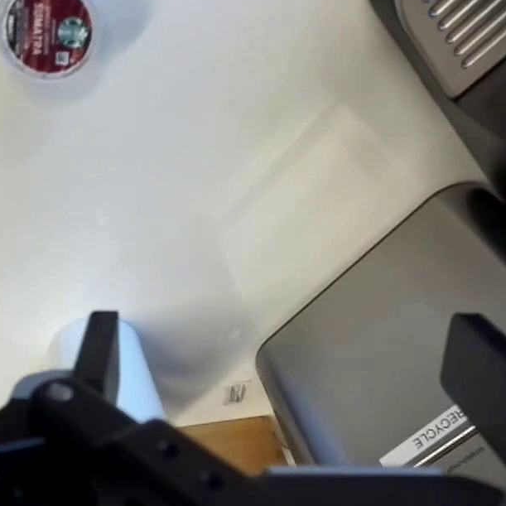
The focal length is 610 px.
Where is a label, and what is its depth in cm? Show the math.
Location: (46, 40)
Endpoints: (2, 25), (92, 29)
Size in pixels = sqrt((92 - 2)**2 + (29 - 25)**2) = 90 px
True size ~ 4.2 cm
Depth = focal length * true size / size in pixels = 610 * 4.2 / 90 = 28.5 cm
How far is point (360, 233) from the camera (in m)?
0.477
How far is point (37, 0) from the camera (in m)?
0.283
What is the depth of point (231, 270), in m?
0.473
